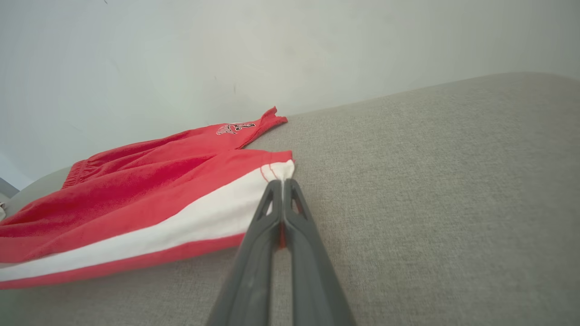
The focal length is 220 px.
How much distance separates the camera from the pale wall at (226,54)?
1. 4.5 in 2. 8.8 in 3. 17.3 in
3.
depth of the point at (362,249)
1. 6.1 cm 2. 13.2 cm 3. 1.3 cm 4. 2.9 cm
2.
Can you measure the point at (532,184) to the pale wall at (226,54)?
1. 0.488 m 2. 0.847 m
1.
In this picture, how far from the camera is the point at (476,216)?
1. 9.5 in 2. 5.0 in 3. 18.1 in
2.
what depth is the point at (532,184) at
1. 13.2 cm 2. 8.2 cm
1.
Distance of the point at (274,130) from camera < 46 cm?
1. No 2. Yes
2.
